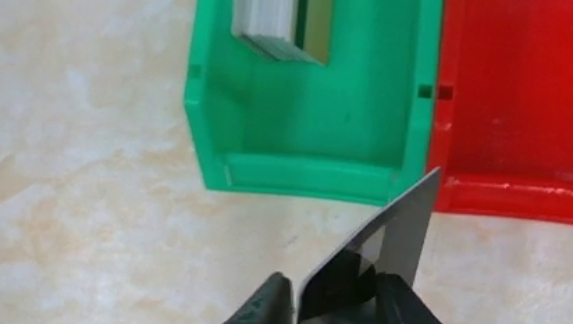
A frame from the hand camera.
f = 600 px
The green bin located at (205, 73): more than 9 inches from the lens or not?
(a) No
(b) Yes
(b) Yes
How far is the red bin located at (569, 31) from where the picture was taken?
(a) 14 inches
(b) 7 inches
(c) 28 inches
(a) 14 inches
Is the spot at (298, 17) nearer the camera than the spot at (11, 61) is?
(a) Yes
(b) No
(a) Yes
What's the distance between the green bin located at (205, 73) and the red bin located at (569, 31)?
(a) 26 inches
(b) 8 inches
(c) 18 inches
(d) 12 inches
(b) 8 inches
